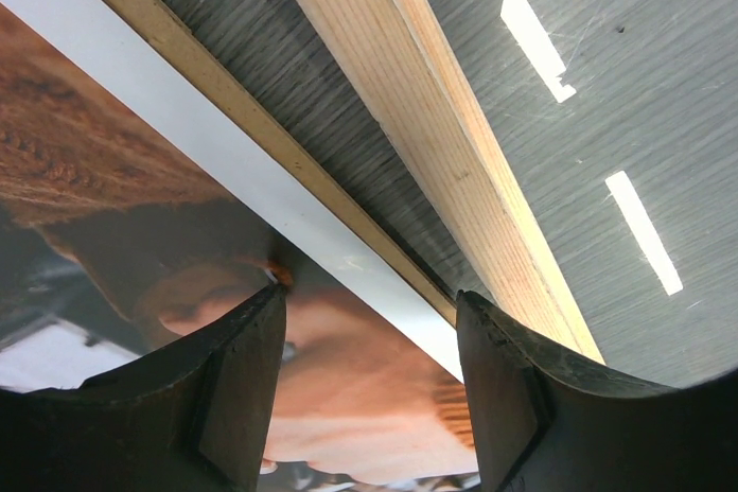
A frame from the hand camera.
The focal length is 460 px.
What's the fingertip-to-target distance if the target is the tan strip near column 372, row 19, in mm? A rough figure will do.
83 mm.
